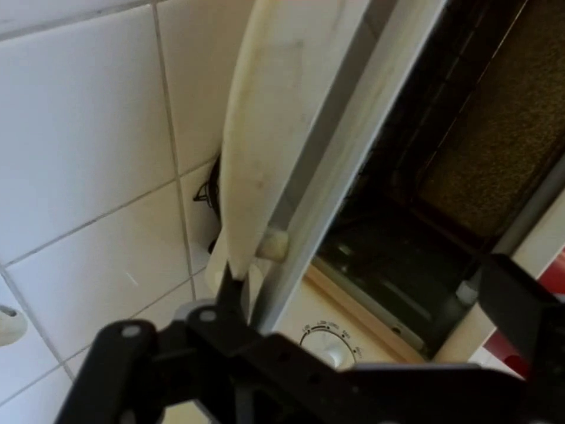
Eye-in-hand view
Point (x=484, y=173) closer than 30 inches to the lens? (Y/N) Y
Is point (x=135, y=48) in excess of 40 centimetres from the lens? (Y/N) N
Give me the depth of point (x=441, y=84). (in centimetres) I'd say 40 centimetres.
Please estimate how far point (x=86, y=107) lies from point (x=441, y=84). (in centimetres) I'd say 32 centimetres.
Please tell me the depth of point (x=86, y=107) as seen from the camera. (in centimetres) I'd estimate 21 centimetres.
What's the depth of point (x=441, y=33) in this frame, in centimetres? About 35 centimetres.
